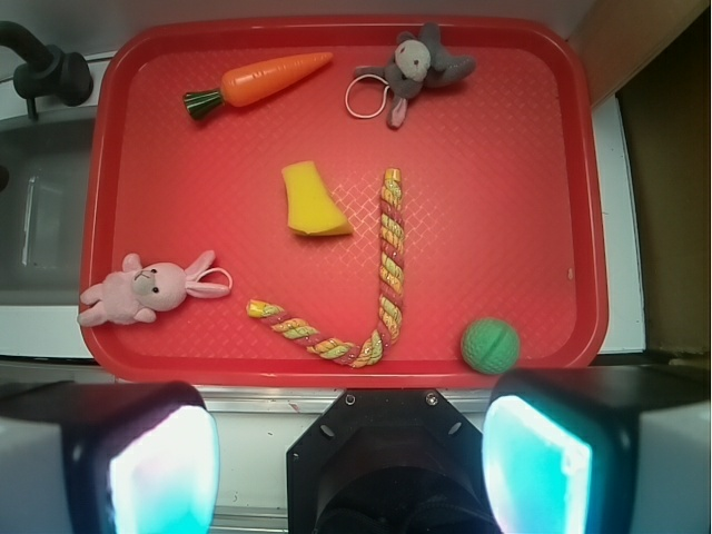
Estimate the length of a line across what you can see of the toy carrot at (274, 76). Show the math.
Real span ≈ 12.3 cm
Endpoints: (184, 103), (329, 61)
Apparent span = √((329 - 184)² + (103 - 61)²) = 151 px
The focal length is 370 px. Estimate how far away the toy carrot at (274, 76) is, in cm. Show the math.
Distance = focal length × real span / apparent span = 370 × 12.3 / 151 = 30.1 cm
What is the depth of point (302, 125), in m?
0.303
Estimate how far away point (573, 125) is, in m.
0.289
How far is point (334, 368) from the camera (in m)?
0.274
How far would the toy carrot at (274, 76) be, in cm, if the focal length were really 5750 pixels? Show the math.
Distance = focal length × real span / apparent span = 5750 × 12.3 / 151 = 468.4 cm
